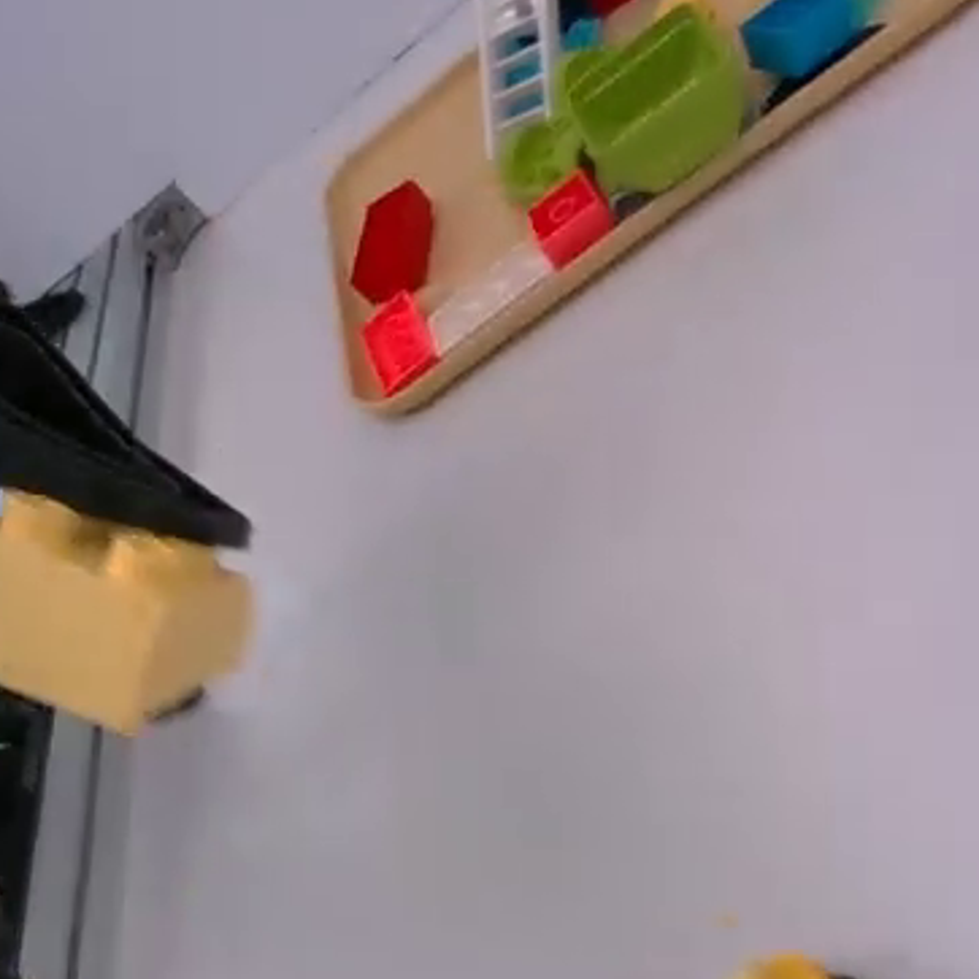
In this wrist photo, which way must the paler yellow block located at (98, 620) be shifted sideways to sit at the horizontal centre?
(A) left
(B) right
(B)
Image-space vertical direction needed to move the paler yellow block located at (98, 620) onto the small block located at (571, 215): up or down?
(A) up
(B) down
(A)
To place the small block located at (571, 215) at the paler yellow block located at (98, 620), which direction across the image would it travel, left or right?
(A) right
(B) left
(B)
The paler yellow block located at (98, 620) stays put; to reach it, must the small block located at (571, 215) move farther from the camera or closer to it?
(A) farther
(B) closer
(B)
